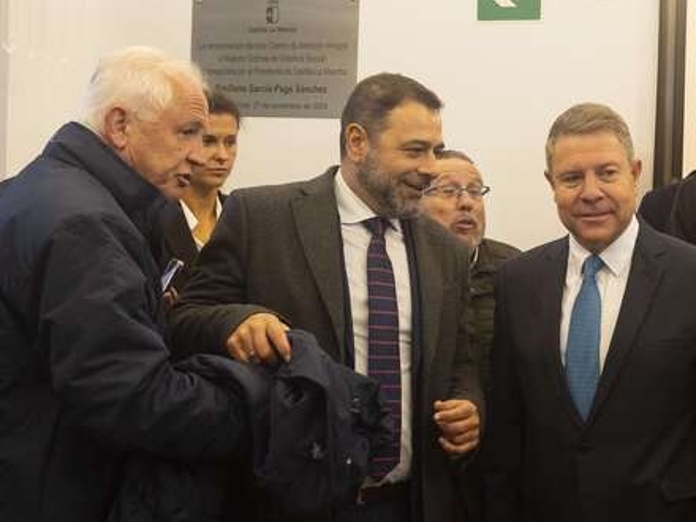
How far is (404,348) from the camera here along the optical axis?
2692mm

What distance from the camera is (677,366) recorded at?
261 cm

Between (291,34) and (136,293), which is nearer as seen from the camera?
(136,293)

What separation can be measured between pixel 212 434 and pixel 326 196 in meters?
0.65

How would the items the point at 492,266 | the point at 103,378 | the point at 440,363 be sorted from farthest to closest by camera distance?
the point at 492,266 → the point at 440,363 → the point at 103,378

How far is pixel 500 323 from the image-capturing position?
2862mm

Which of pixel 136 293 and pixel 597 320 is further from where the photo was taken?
pixel 597 320

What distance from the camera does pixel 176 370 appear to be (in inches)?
91.8

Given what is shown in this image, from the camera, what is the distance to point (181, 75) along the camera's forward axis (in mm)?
2533

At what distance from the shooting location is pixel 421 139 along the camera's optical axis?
8.71 ft

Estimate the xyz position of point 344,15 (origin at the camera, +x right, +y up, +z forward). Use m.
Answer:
(-0.01, 0.90, 4.32)

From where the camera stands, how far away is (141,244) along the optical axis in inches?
94.2

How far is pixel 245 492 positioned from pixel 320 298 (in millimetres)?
440

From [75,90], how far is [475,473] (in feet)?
8.28

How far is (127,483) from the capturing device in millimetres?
2379

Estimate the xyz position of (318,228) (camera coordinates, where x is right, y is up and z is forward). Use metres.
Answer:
(-0.06, 0.07, 2.69)

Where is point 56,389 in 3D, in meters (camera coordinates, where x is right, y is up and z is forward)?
(-0.51, -0.23, 2.26)

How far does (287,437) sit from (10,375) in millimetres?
513

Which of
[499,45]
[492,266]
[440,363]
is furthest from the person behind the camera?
[499,45]

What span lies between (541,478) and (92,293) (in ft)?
3.65

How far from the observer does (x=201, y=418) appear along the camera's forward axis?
7.52 feet

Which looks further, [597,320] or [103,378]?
[597,320]

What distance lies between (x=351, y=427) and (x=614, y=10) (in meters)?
2.11
